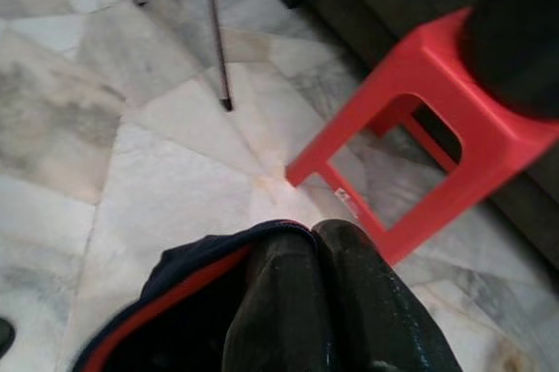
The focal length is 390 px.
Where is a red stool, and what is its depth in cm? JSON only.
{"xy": [422, 71], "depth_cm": 61.1}
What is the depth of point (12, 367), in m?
0.645
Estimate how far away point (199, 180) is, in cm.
89.5
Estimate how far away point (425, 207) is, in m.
0.714
